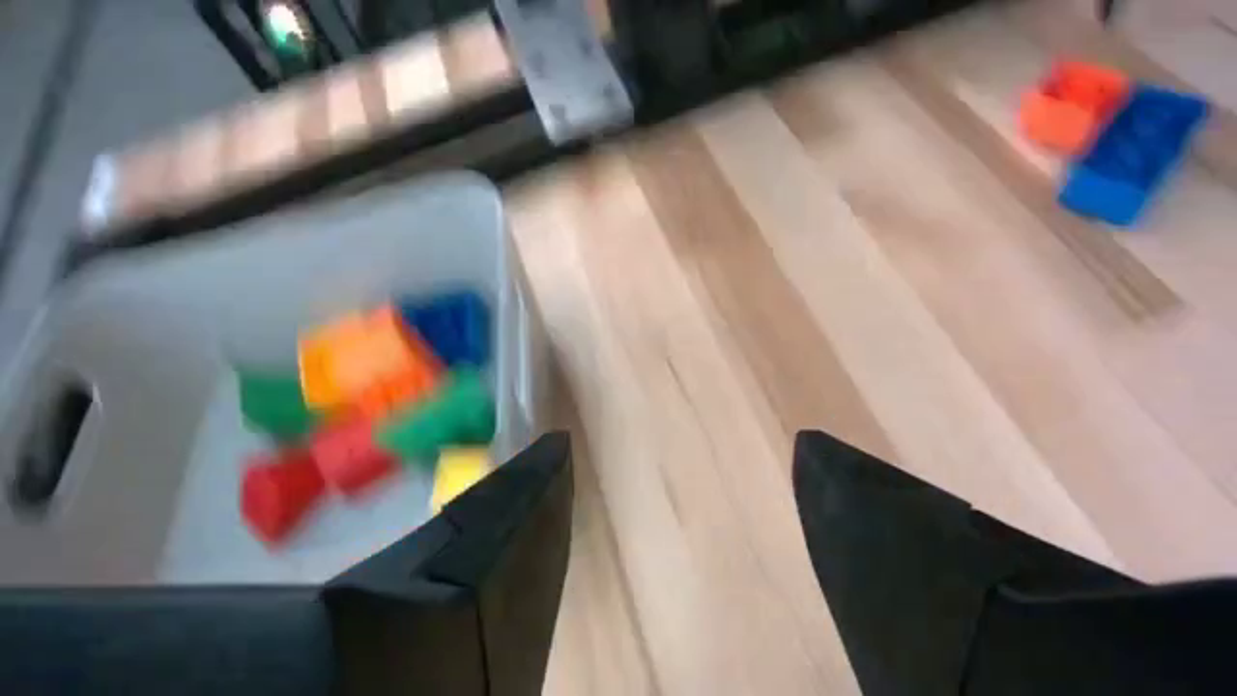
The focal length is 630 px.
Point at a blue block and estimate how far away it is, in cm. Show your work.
Location: (1114, 180)
Endpoints: (1104, 131), (1166, 177)
Span in the image = √((1166 - 1104)² + (177 - 131)²) = 77 px
True span ≈ 3.1 cm
Depth = focal length · true span / span in the image = 630 · 3.1 / 77 = 25.4 cm
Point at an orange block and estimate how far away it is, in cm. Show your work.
Location: (1071, 105)
Endpoints: (1040, 141), (1100, 66)
Span in the image = √((1100 - 1040)² + (141 - 66)²) = 96 px
True span ≈ 4.3 cm
Depth = focal length · true span / span in the image = 630 · 4.3 / 96 = 28.2 cm
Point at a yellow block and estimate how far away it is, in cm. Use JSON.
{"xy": [466, 464], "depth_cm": 19.3}
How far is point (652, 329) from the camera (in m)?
0.294
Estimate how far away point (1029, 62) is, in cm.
34.0
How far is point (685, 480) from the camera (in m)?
0.251
